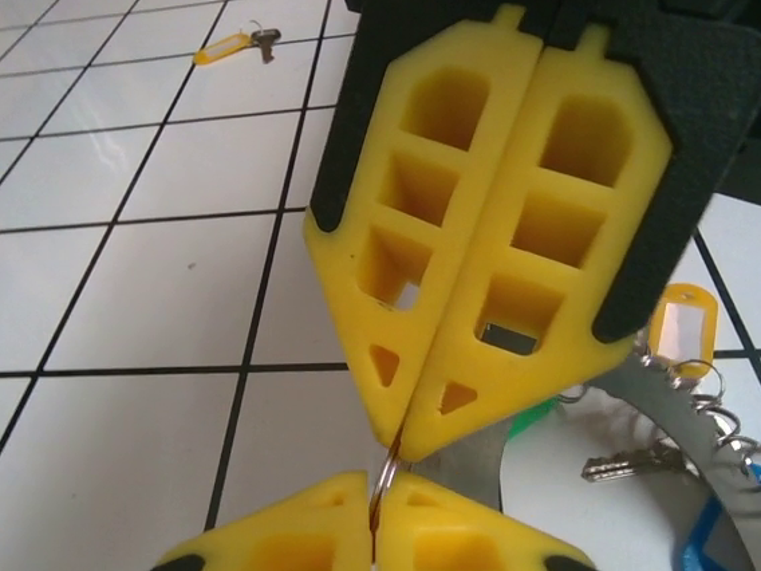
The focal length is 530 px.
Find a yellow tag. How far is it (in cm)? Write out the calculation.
Location: (237, 42)
Edges: (193, 60), (250, 36)
Size in the image = sqrt((250 - 193)^2 + (60 - 36)^2) = 62 px
Real size: about 4.9 cm
Distance = focal length * real size / size in the image = 530 * 4.9 / 62 = 41.9 cm
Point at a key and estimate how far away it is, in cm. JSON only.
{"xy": [264, 40], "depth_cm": 41.7}
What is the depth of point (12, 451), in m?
0.217
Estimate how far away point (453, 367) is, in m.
0.078
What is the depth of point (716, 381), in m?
0.193
